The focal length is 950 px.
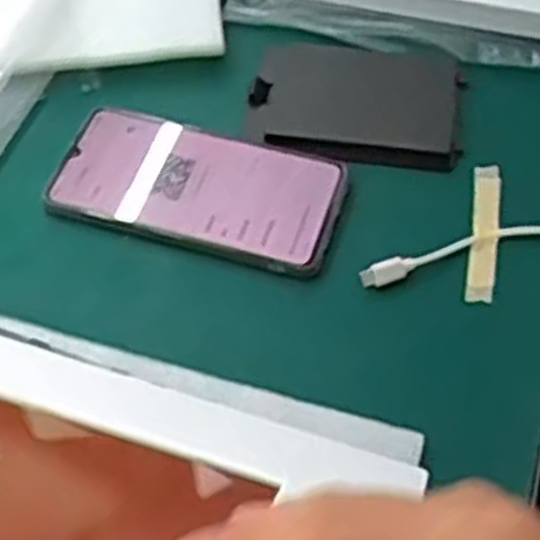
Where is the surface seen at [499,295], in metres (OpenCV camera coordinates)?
(0.112, 0.012, 0.462)

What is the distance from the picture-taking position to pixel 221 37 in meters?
0.546

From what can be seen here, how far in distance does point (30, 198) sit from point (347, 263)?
170mm

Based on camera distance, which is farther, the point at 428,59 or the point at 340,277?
the point at 428,59

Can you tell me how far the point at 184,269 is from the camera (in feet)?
1.555

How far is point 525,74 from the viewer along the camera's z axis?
54.3cm

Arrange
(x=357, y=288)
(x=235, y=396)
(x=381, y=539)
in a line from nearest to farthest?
(x=381, y=539), (x=235, y=396), (x=357, y=288)

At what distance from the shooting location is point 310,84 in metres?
0.534

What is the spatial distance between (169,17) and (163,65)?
0.031 m

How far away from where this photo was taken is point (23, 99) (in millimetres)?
534

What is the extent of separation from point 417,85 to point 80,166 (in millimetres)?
194

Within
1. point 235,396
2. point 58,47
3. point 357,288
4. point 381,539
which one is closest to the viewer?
point 381,539

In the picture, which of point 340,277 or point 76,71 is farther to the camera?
point 76,71

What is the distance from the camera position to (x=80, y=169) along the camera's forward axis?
19.90 inches

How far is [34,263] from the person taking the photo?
48.3 cm

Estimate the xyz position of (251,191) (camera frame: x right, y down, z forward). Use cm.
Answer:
(-1.0, -4.1, 49.3)

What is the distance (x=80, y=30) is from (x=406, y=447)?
302 millimetres

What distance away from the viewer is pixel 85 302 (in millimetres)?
474

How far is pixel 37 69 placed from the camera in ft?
1.750

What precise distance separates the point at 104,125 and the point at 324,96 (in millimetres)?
124

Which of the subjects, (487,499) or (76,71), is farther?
(76,71)

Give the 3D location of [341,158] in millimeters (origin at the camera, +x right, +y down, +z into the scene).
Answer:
(39, -61, 515)

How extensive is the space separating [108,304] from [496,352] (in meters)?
0.190
